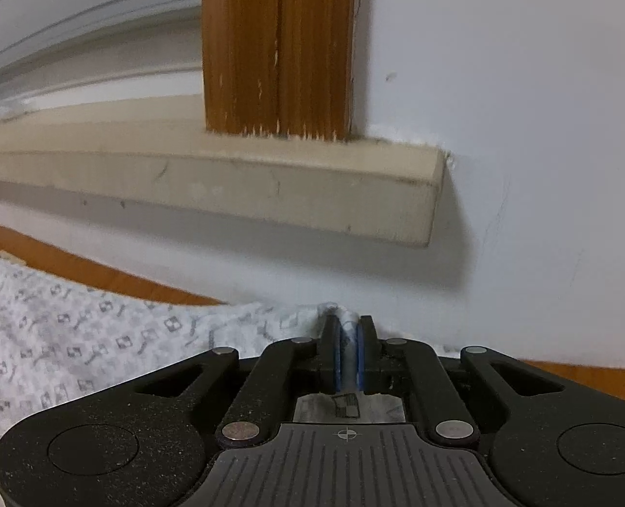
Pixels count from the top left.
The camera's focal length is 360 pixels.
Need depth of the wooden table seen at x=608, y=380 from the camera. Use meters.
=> 0.159 m
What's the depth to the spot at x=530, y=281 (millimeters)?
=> 178 mm
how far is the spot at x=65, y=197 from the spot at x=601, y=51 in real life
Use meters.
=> 0.415 m
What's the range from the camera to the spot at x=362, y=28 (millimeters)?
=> 138 mm
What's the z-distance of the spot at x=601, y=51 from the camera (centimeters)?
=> 10.4 cm
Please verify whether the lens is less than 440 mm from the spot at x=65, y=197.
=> Yes
